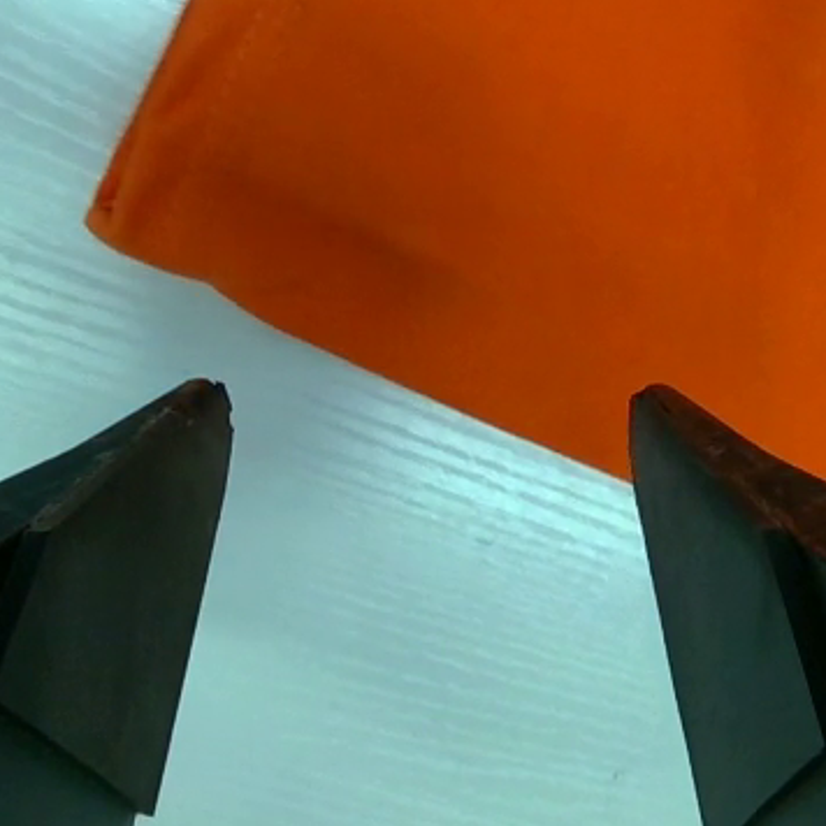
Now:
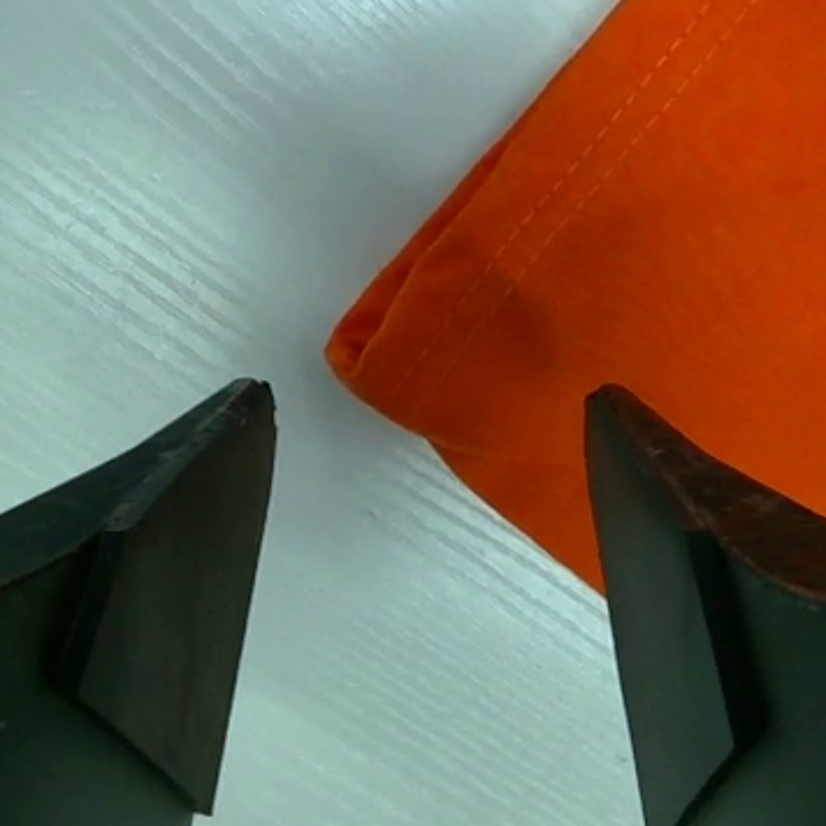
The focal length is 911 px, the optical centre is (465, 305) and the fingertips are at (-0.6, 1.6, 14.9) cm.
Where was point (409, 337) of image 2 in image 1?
[155, 187]
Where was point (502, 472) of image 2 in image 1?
[314, 310]
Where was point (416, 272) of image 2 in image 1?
[147, 129]
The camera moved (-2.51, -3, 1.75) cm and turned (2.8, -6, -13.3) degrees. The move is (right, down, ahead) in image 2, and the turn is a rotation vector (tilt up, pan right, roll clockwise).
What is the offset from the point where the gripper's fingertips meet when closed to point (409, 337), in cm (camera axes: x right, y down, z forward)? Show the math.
Same point in image 1: (155, 187)
Lens distortion: small
Without the rotation = (155, 187) rotated by (-2.8, 6, 13.3) degrees = (288, 179)
Parallax in y = 179 - 337 = -158 px
Pixels from centre = 179 - 305 = -126 px
Depth = (focal length * move down - pixels from centre * move ahead) / parallax = (911 * (-3) - (-126) * 1.75) / (-158) = (-2733 - (-220.5)) / (-158) = -2512.5 / (-158) = 15.9 cm
Right of the camera = (x - centre x) * depth / focal length = (409 - 465) * 15.9 / 911 = -1.0 cm
Down from the camera = (y - centre y) * depth / focal length = (337 - 305) * 15.9 / 911 = 0.6 cm
From the fingertips = (right, down, depth) - fingertips = (-1.0, 0.6, 15.9) - (-0.6, 1.6, 14.9) = (-0.4, -1.0, 1.0) cm
Would closing now pinch that exact spot? maybe
